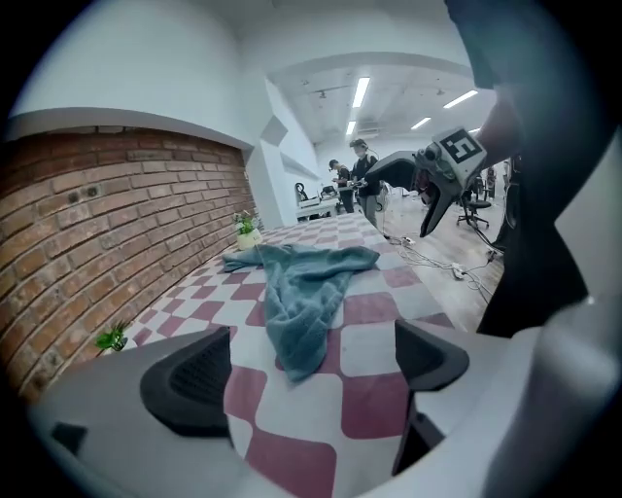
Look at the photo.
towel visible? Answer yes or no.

Yes.

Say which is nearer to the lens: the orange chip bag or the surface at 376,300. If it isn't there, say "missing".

missing

